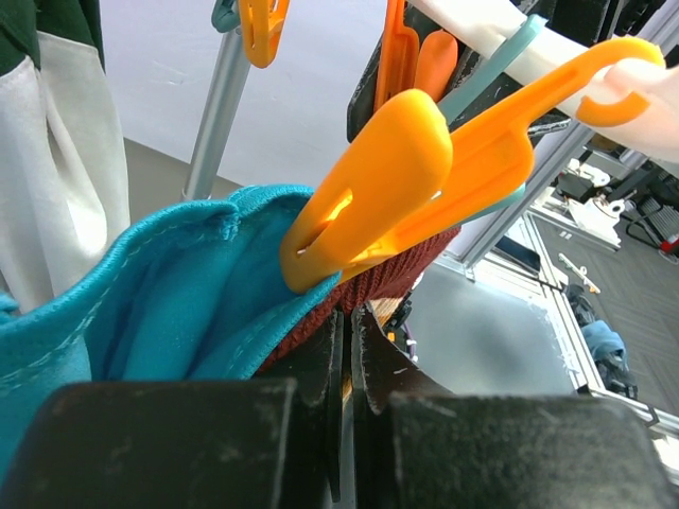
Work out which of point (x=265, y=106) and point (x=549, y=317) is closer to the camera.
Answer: point (x=265, y=106)
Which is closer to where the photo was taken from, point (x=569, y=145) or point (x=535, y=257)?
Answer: point (x=569, y=145)
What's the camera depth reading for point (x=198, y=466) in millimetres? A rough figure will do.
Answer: 30
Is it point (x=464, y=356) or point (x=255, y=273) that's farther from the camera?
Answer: point (x=464, y=356)
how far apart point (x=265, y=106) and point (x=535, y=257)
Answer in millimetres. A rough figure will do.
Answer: 795
